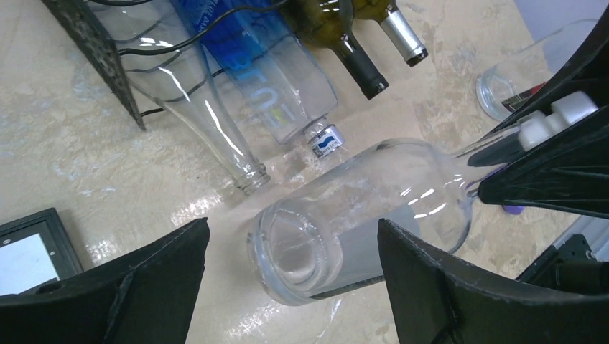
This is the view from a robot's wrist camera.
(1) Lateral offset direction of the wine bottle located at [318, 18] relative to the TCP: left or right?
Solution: right
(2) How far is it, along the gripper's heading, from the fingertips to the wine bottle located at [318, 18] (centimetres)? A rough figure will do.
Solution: 26
